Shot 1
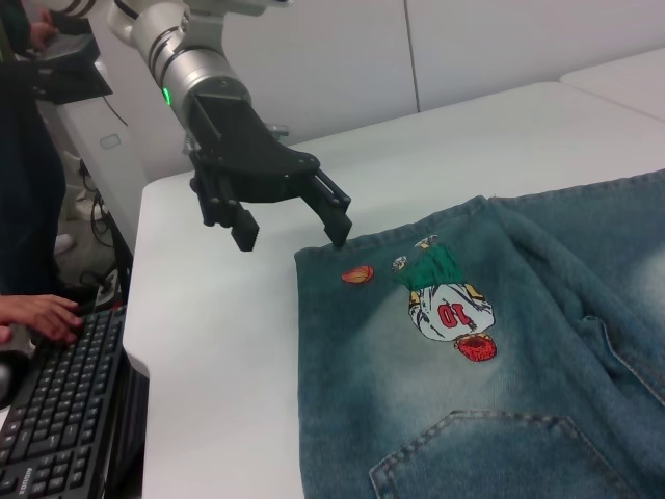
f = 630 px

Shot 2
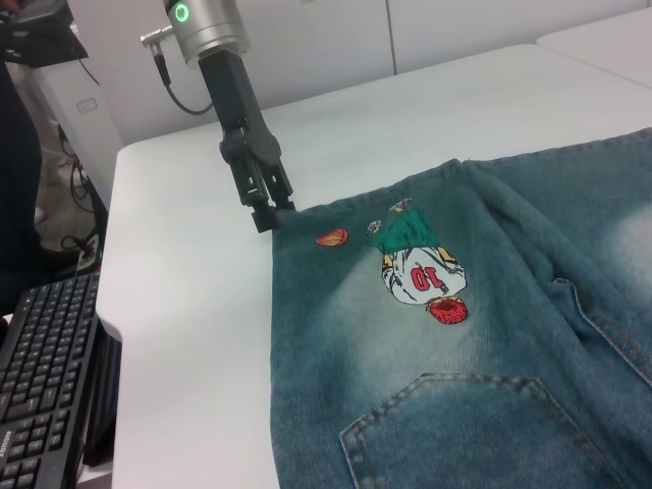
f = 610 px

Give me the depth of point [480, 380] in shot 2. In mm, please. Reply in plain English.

Along the camera's viewing axis, point [480, 380] in shot 2 is 356 mm out.

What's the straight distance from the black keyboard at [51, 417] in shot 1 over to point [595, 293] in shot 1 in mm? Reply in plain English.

The Euclidean distance from the black keyboard at [51, 417] in shot 1 to point [595, 293] in shot 1 measures 580 mm.

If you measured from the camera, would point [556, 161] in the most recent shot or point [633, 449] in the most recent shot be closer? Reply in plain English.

Comparing point [556, 161] in the most recent shot and point [633, 449] in the most recent shot, the smaller distance from the camera belongs to point [633, 449] in the most recent shot.

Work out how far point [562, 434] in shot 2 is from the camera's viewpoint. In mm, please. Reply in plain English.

Point [562, 434] in shot 2 lies at roughly 317 mm from the camera.

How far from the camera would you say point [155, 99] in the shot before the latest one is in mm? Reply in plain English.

Point [155, 99] in the shot before the latest one lies at roughly 806 mm from the camera.

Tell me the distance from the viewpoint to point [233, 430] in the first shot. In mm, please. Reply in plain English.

Point [233, 430] in the first shot is at a depth of 398 mm.

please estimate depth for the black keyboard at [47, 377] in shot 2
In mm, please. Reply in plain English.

Looking through the camera, the black keyboard at [47, 377] in shot 2 is about 693 mm away.

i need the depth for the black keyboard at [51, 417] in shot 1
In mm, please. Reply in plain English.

The black keyboard at [51, 417] in shot 1 appears at a camera distance of 699 mm.

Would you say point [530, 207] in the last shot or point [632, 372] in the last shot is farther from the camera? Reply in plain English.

Of point [530, 207] in the last shot and point [632, 372] in the last shot, the camera is farther from point [530, 207] in the last shot.

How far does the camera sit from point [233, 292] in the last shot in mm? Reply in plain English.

The distance from the camera to point [233, 292] in the last shot is 482 mm.

